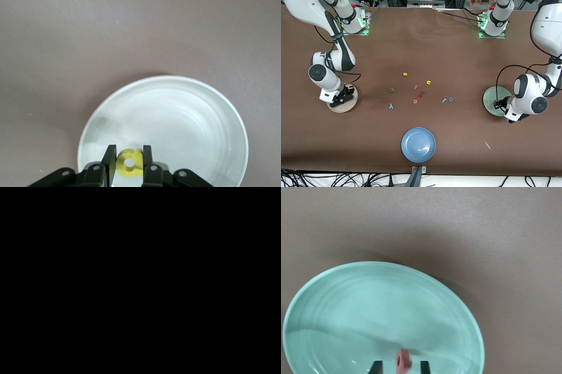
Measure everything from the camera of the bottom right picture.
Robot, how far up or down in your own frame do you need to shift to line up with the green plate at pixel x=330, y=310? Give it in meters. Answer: up: 0.053
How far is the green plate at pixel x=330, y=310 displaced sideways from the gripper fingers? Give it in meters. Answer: left: 0.071
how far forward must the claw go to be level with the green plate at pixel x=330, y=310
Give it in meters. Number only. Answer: 0.022
